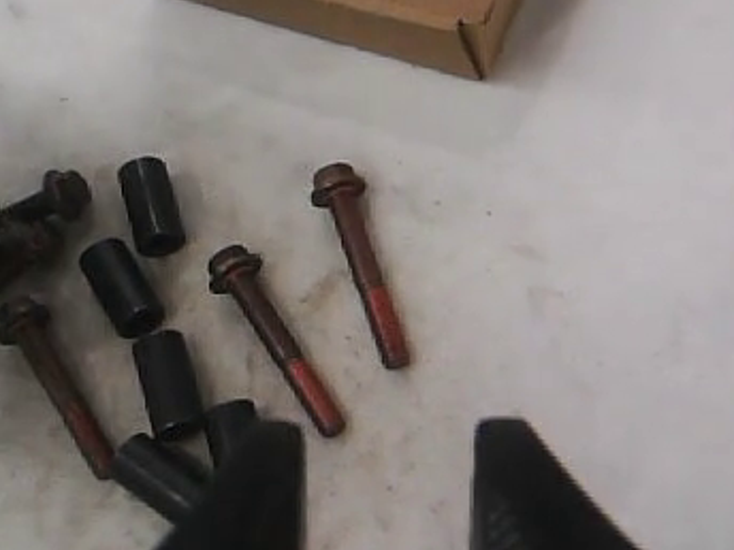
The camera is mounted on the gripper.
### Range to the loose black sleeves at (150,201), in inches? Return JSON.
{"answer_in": 14.9}

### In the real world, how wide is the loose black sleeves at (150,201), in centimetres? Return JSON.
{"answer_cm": 1.8}

